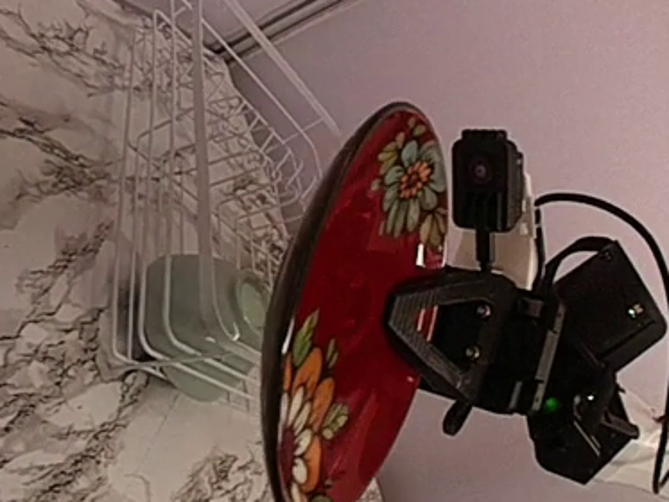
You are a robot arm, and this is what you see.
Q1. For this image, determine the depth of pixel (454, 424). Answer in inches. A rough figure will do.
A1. 12 inches

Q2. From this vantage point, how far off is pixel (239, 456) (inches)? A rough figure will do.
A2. 20 inches

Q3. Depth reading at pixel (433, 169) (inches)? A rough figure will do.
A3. 9 inches

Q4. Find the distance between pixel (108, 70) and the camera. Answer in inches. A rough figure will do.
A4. 21 inches

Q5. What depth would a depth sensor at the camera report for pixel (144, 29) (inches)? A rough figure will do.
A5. 25 inches

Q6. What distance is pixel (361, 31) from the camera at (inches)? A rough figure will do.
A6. 32 inches

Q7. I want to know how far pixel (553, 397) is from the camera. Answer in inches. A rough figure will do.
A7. 15 inches

